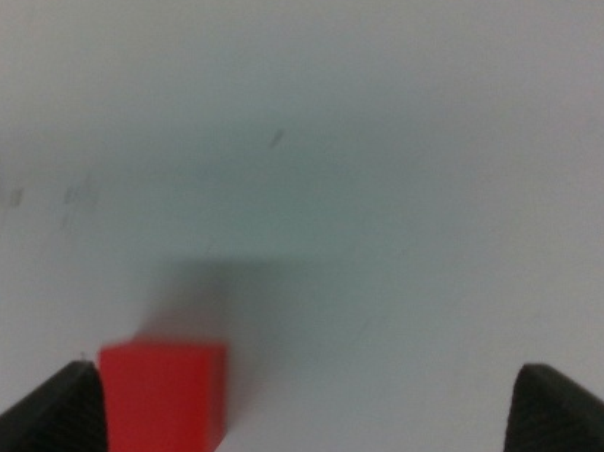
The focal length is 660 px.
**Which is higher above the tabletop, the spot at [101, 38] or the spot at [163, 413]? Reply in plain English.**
Of the spot at [101, 38] and the spot at [163, 413], the spot at [163, 413] is higher.

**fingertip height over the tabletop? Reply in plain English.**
The tool tip's height over the tabletop is 22.3cm.

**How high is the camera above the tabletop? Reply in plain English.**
The camera is 34.2cm above the tabletop.

